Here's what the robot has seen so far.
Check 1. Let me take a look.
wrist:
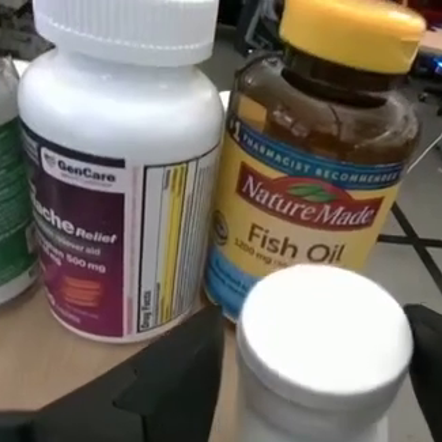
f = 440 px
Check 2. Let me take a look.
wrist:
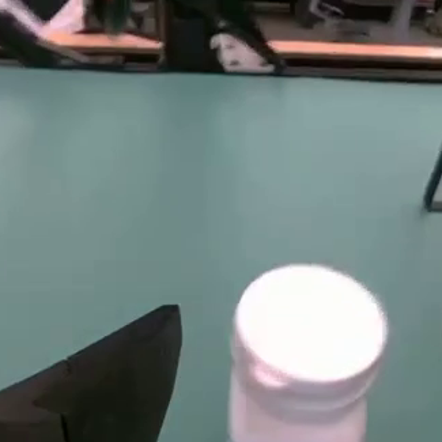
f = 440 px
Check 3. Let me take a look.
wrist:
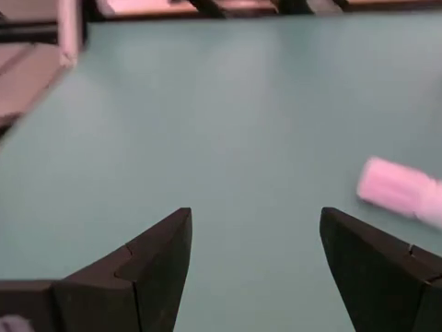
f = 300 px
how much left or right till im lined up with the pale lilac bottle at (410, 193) Right: 12.0cm
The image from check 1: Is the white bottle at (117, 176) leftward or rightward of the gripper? Left
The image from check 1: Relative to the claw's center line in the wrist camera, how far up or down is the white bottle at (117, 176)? Up: 2.8cm
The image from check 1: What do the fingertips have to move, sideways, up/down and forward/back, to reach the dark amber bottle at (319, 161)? Right: 0.6cm; up: 3.0cm; forward: 5.2cm
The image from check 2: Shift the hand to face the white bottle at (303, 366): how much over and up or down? Left: 0.2cm; down: 0.8cm
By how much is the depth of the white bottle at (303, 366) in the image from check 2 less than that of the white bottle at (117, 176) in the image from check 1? 3.1cm
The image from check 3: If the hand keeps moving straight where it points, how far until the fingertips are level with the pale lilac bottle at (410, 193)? 9.6cm
